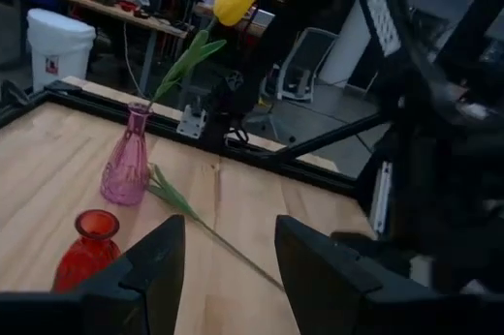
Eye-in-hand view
1. What movement along the gripper's own three axes takes its tips to the red vase at 92,253?
Shift 11 cm left, 10 cm down and 14 cm forward.
2. The pink vase at 127,172: nearer than 60 cm to the end effector's fingertips? (yes/no)
yes
